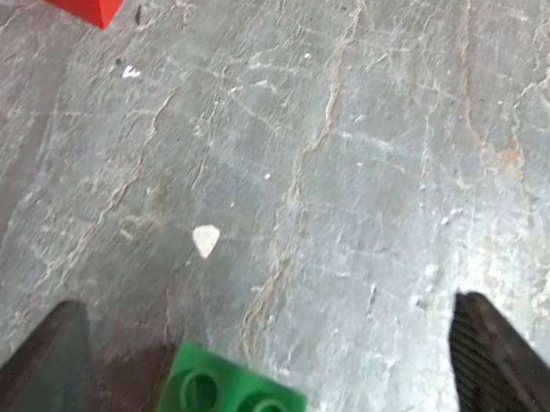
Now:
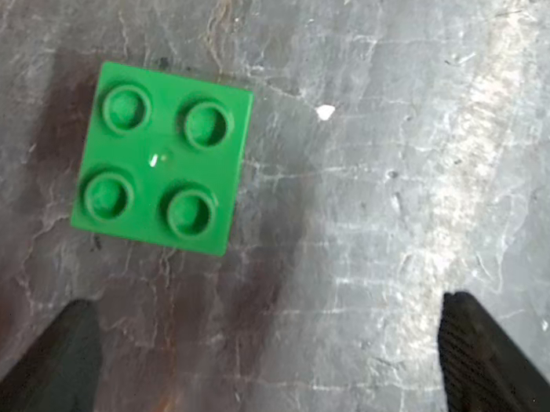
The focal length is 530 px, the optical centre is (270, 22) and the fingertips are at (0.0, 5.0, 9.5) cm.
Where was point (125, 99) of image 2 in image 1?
[201, 381]
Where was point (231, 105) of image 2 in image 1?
[291, 406]
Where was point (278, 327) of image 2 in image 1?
out of view
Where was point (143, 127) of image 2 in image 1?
out of view
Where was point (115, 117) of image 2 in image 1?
[189, 399]
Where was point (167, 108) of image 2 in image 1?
[234, 399]
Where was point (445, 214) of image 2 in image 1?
out of view
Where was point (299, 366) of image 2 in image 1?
out of view
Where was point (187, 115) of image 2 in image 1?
[252, 410]
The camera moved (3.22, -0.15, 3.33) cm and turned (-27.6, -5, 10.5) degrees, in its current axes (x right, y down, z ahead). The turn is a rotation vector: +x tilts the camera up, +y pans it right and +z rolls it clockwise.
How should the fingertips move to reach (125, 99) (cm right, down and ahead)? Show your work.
Match in image 1: (201, 381)
Lens distortion: small
Corrected for the turn = (201, 381) rotated by (27.6, 5, -10.5) degrees = (290, 84)
Disparity in x = 290 - 125 = 165 px
Pixels from centre = 290 - 270 = 20 px
Depth = (focal length · move right - pixels from centre · move ahead) / disparity = (530 · 3.22 - 20 · 3.33) / 165 = (1706.6 - 66.6) / 165 = 1640 / 165 = 9.9 cm
Right of the camera = (x - centre x) · depth / focal length = (125 - 270) · 9.9 / 530 = -2.7 cm
Down from the camera = (y - centre y) · depth / focal length = (99 - 22) · 9.9 / 530 = 1.4 cm
Offset = (right, down, depth) - fingertips = (-2.7, 1.4, 9.9) - (0.0, 5.0, 9.5) = (-2.7, -3.6, 0.4) cm
Between the fingers? no
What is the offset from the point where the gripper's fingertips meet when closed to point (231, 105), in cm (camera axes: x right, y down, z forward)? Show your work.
Match in image 1: (291, 406)
Lens distortion: small
Corrected for the turn = (291, 406) rotated by (27.6, 5, -10.5) degrees = (367, 91)
Disparity in x = 367 - 231 = 136 px
Pixels from centre = 367 - 270 = 97 px
Depth = (focal length · move right - pixels from centre · move ahead) / disparity = (530 · 3.22 - 97 · 3.33) / 136 = (1706.6 - 323.01) / 136 = 1383.59 / 136 = 10.2 cm
Right of the camera = (x - centre x) · depth / focal length = (231 - 270) · 10.2 / 530 = -0.8 cm
Down from the camera = (y - centre y) · depth / focal length = (105 - 22) · 10.2 / 530 = 1.6 cm
Offset = (right, down, depth) - fingertips = (-0.8, 1.6, 10.2) - (0.0, 5.0, 9.5) = (-0.8, -3.4, 0.7) cm
Between the fingers? no
